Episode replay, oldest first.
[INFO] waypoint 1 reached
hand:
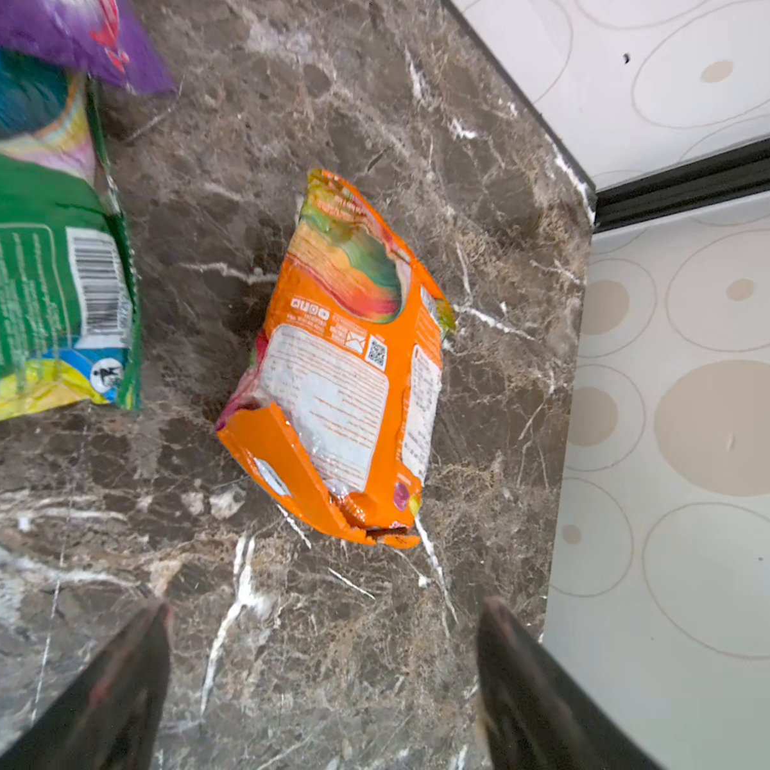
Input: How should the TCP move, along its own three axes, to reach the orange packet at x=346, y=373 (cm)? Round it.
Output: 1 cm to the right, 1 cm up and 10 cm forward.
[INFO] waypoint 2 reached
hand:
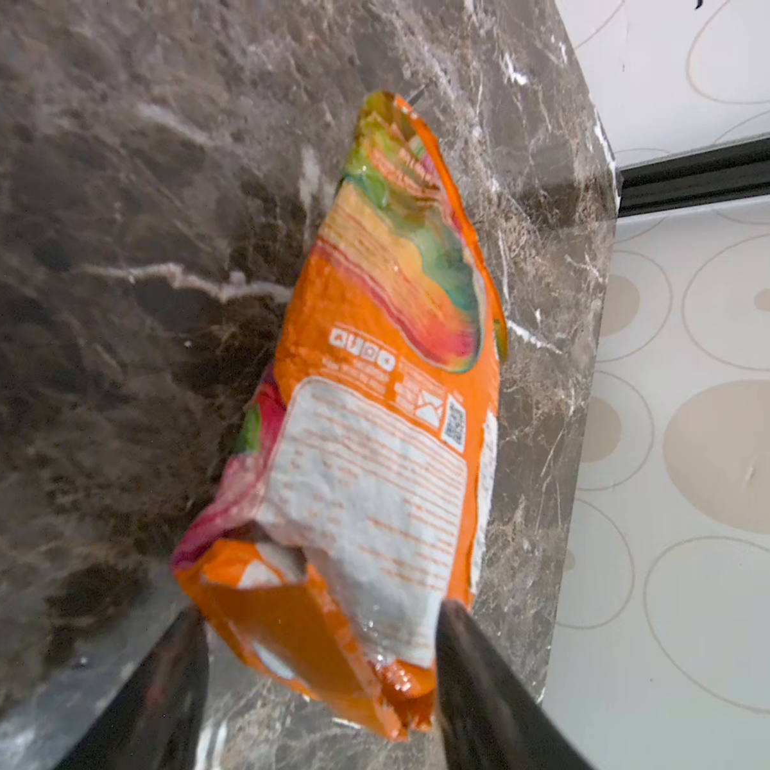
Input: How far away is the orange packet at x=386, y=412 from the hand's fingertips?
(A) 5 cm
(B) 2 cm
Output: (A) 5 cm
